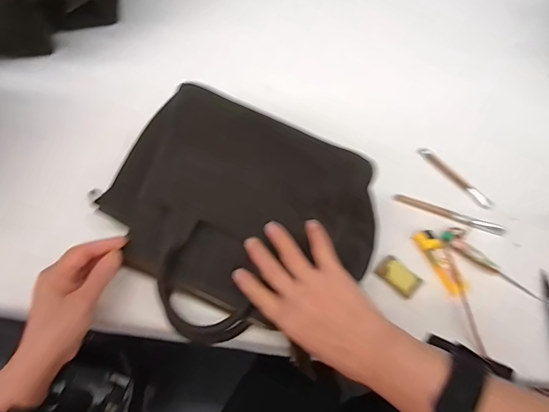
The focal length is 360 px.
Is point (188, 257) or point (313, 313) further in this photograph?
point (188, 257)

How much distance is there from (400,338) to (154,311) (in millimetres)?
253

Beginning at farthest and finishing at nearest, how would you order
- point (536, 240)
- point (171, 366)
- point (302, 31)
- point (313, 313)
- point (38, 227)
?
1. point (171, 366)
2. point (302, 31)
3. point (38, 227)
4. point (536, 240)
5. point (313, 313)

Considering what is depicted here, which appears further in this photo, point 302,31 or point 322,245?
point 302,31

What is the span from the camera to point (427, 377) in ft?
0.867

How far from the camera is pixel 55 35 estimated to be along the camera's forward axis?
57.7 cm

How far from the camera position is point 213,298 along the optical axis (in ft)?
1.329

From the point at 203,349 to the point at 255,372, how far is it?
2.123 ft

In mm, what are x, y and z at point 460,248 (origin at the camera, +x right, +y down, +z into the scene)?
(217, 50, 429)

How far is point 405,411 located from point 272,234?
184mm

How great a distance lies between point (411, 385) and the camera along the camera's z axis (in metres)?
0.267

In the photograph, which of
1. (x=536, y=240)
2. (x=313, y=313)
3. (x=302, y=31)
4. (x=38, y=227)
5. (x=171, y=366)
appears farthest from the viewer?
(x=171, y=366)

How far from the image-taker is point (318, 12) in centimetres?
78.7

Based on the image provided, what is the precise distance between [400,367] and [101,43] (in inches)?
25.73

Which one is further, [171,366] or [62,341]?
[171,366]

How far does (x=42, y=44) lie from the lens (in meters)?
0.575

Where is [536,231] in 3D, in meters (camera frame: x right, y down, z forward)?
(0.328, 0.031, 0.461)

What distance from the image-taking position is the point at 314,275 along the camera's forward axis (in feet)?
1.093

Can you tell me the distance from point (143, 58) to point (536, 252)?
680 millimetres

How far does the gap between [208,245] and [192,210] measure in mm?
44

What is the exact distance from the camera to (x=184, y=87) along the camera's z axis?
0.405m

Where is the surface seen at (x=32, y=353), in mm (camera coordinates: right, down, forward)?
(-219, 133, 324)

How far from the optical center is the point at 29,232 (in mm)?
541
